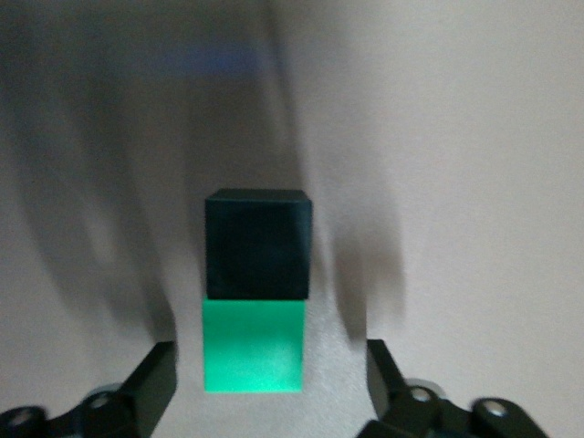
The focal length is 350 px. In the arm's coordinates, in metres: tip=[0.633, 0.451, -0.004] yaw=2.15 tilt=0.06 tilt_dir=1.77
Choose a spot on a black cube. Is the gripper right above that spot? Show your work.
Black cube: pixel (258, 242)
Where the gripper would land: (271, 348)
Gap right in the image ~ -0.003 m
Gap up in the image ~ 0.058 m
Image right, in the arm's axes = (cos(yaw), sin(yaw)) = (cos(2.15), sin(2.15)) = (-0.547, 0.837)
Image up, in the arm's axes = (-sin(yaw), cos(yaw)) = (-0.837, -0.547)
Move = gap right * image right + gap up * image up = -0.003 * (-0.547, 0.837) + 0.058 * (-0.837, -0.547) = (-0.047, -0.034) m
Goal = tip + move = (0.633, 0.451) + (-0.047, -0.034) = (0.586, 0.417) m
Distance to move = sqrt((-0.047)**2 + (-0.034)**2) = 0.058 m
Lined up (within 0.02 m)? 0.058 >= 0.02, so no
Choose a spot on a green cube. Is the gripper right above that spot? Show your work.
Green cube: pixel (253, 347)
Where the gripper would land: (271, 348)
Gap right in the image ~ -0.006 m
Gap up in the image ~ 0.020 m
Image right, in the arm's axes = (cos(yaw), sin(yaw)) = (cos(2.15), sin(2.15)) = (-0.547, 0.837)
Image up, in the arm's axes = (-sin(yaw), cos(yaw)) = (-0.837, -0.547)
Move = gap right * image right + gap up * image up = -0.006 * (-0.547, 0.837) + 0.020 * (-0.837, -0.547) = (-0.013, -0.016) m
Goal = tip + move = (0.633, 0.451) + (-0.013, -0.016) = (0.620, 0.435) m
Distance to move = sqrt((-0.013)**2 + (-0.016)**2) = 0.021 m
Lined up (within 0.02 m)? 0.021 >= 0.02, so no
